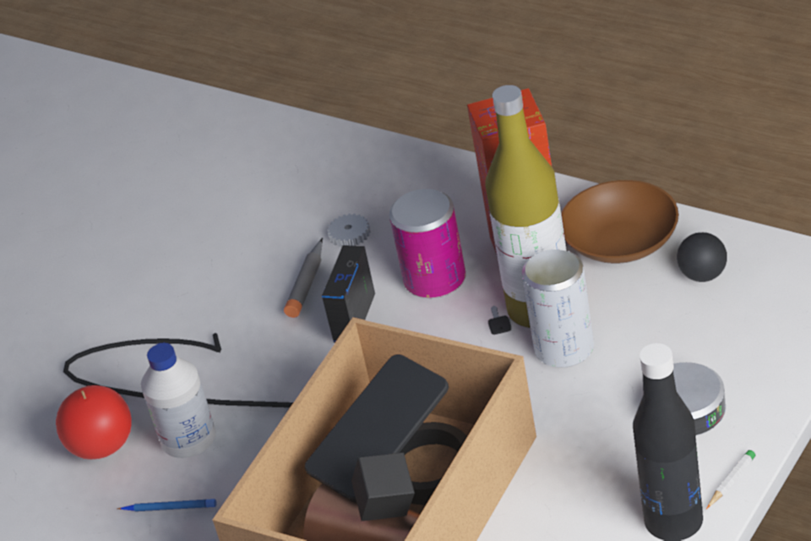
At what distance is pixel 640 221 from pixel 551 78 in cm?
165.0

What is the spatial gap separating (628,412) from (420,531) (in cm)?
33.7

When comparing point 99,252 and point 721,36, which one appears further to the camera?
point 721,36

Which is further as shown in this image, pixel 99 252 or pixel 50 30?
pixel 50 30

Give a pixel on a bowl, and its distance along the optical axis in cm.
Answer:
(619, 221), 241.7 cm

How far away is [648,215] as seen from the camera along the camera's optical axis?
240.9 cm

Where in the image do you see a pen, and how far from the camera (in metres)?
(171, 505), 2.182 metres

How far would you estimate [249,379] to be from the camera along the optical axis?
2.319 m

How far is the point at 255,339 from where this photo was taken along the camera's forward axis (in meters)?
2.369

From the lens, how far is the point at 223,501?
7.166 feet

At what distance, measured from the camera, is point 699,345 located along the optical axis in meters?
2.247

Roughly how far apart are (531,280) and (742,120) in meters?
1.747

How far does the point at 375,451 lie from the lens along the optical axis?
2.065m

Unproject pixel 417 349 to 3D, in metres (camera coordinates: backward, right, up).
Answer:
(-2.165, 0.013, -0.083)

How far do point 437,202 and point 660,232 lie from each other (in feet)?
0.878

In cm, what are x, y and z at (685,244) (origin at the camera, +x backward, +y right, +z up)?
(-229.7, 31.3, 2.9)

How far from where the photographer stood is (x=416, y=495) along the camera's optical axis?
2.124m

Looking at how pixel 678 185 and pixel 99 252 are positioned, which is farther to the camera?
pixel 678 185

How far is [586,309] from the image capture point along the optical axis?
2220 millimetres
